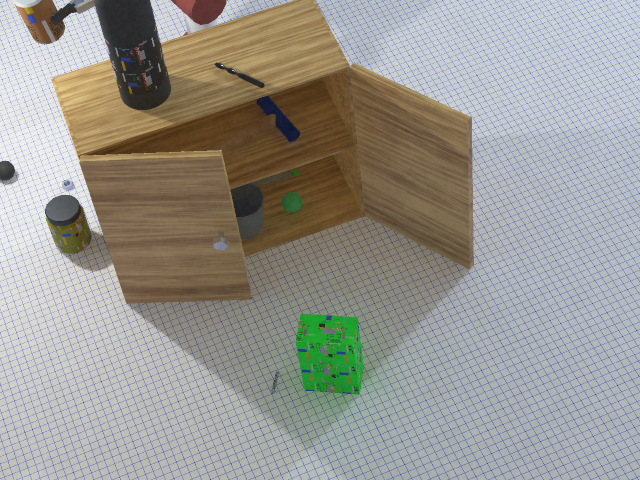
which farther the box at pixel column 330, row 353 vs the ball at pixel column 6, row 170 ... The ball.
viewer distance to the cup at pixel column 249, row 209 ... 297 cm.
the spot at pixel column 401, row 301 depth from viewpoint ... 283 cm.
